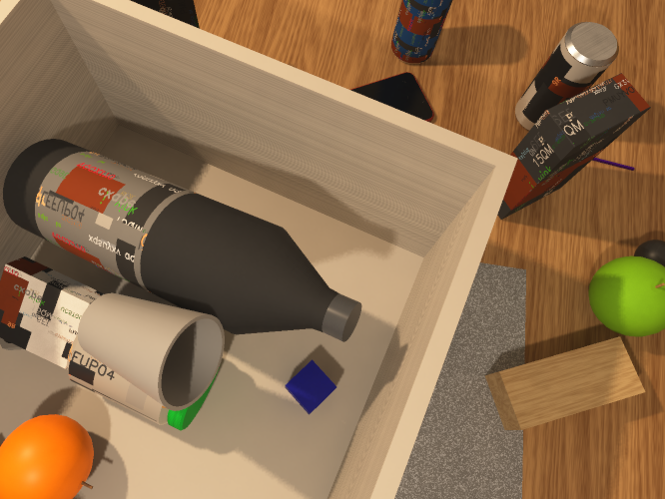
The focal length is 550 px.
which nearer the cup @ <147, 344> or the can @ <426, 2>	cup
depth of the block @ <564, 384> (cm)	52.5
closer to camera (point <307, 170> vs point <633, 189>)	point <307, 170>
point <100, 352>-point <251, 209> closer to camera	point <100, 352>
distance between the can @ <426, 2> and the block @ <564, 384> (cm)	40.7
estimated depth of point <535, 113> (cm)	62.4
